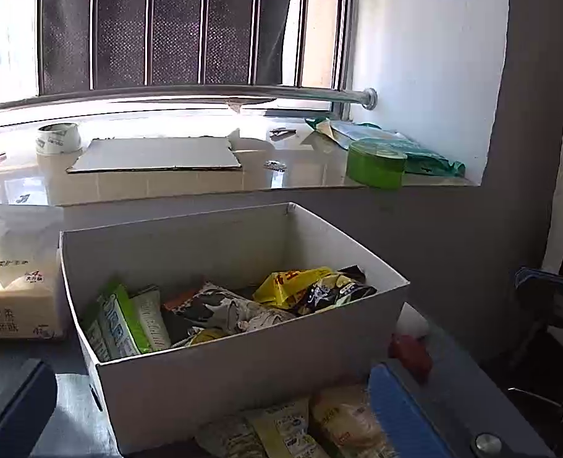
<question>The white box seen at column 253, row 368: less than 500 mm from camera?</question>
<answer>yes</answer>
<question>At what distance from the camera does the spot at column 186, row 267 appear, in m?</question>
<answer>0.439 m</answer>
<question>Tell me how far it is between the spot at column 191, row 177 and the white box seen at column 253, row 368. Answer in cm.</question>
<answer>33.6 cm</answer>
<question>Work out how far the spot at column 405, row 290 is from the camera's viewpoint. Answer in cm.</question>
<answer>34.6 cm</answer>
